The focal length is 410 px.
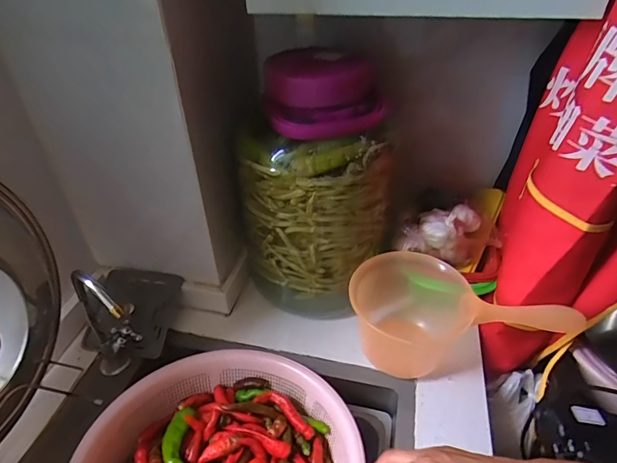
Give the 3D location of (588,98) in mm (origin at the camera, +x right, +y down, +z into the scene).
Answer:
(271, -129, 397)

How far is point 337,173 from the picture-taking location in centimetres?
48.3

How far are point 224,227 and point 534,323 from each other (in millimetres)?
418

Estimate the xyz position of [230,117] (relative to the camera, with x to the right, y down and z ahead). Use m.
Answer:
(-0.091, -0.133, 0.480)

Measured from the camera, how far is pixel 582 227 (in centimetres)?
44.5

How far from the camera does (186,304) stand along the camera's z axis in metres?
0.656

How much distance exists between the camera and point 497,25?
42.6cm

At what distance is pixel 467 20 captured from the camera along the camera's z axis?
1.360 ft

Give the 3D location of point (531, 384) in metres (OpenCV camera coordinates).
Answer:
(0.335, 0.230, 0.616)

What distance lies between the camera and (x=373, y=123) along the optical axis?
1.551ft

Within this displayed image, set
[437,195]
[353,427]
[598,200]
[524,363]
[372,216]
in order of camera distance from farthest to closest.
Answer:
[437,195] → [524,363] → [372,216] → [353,427] → [598,200]

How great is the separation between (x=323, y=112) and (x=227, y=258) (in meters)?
0.273

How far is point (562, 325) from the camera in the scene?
1.610 feet

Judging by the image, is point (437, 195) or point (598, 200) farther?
point (437, 195)

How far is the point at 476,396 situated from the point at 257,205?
390 millimetres

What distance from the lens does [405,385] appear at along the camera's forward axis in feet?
1.818

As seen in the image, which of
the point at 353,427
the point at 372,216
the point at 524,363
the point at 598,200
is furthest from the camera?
the point at 524,363

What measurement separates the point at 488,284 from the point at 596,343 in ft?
0.918

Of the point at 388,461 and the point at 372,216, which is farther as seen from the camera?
the point at 372,216

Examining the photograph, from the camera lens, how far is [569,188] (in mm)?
440

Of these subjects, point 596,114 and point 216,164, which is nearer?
point 596,114

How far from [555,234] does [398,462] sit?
0.316m

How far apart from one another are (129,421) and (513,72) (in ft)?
2.223
